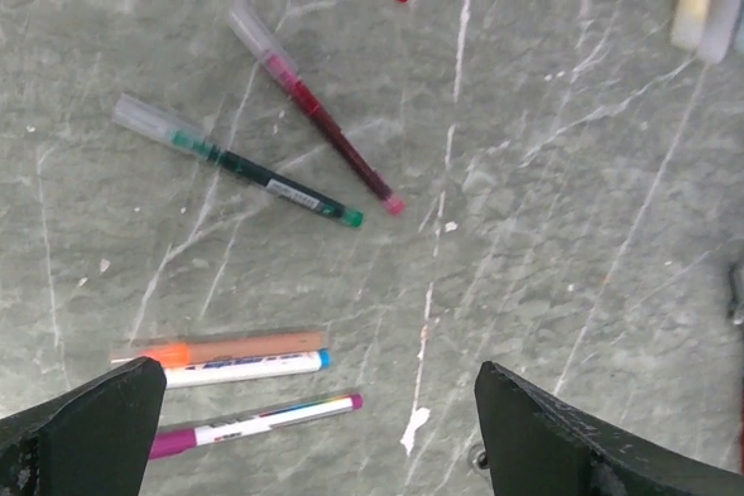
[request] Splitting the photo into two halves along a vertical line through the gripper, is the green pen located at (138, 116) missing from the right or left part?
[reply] Right.
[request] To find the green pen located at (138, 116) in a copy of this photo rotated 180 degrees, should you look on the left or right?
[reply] Right.
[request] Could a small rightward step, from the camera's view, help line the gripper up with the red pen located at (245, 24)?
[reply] No.
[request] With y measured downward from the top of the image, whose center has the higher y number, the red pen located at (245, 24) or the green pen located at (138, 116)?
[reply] The green pen.
